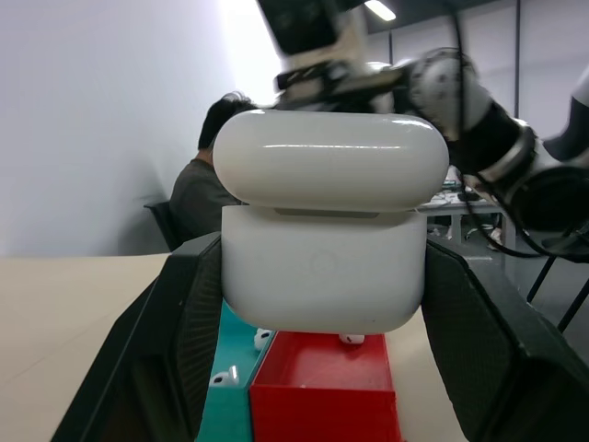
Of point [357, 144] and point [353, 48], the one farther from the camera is point [353, 48].
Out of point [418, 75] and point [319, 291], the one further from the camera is point [418, 75].
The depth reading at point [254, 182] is 0.08 m.
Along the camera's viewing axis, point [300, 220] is 0.09 m out.
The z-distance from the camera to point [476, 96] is 0.28 m.
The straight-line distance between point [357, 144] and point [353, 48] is 0.15 m.
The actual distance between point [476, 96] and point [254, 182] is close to 0.27 m.
